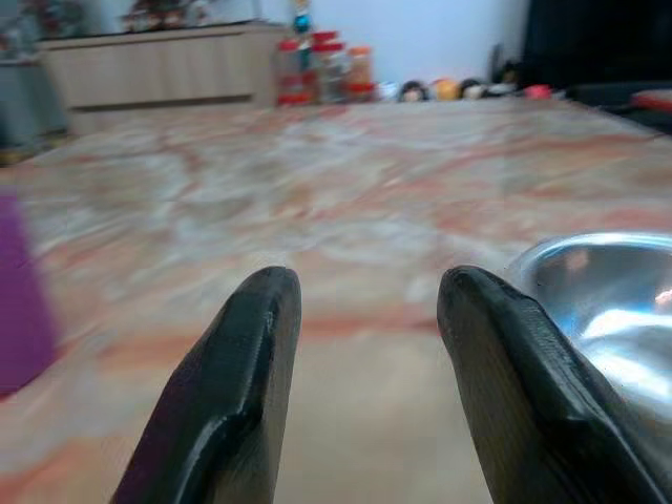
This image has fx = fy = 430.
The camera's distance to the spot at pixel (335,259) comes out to twelve inches.
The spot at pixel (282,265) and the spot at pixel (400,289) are three inches apart.
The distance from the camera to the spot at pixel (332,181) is eighteen inches.
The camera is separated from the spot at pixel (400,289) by ten inches.
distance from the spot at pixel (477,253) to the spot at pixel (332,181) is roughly eight inches
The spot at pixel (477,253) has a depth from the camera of twelve inches.
